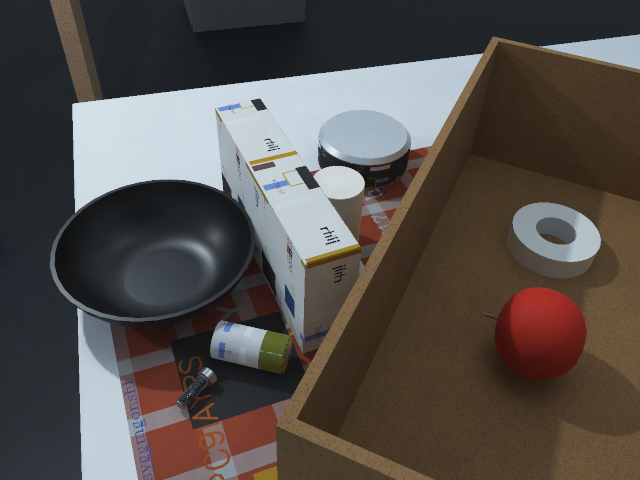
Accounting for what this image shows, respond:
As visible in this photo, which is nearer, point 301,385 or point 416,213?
point 301,385

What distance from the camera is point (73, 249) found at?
0.453 meters

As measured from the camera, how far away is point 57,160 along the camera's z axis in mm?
1670

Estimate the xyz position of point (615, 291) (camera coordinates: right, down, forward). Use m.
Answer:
(0.229, 0.040, 0.473)

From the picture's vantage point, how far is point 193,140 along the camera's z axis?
0.601 meters

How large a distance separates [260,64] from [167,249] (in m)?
1.709

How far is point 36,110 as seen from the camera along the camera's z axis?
1.839m

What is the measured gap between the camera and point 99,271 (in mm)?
462

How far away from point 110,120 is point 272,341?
34.2 centimetres

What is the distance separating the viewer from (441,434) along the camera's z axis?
38.2cm

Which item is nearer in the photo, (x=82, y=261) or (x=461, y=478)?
(x=461, y=478)

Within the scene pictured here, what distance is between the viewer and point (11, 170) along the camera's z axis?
163.3 centimetres

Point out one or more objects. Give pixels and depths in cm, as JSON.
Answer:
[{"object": "bolt", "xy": [196, 387], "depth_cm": 39.3}, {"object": "battery", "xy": [251, 346], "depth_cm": 40.0}]

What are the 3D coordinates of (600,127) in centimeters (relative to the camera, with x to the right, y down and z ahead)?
(24.1, -9.7, 52.4)

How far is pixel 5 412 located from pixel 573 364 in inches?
42.54

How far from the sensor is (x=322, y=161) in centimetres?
55.9

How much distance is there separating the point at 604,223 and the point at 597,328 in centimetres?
12.2

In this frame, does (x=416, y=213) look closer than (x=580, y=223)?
Yes
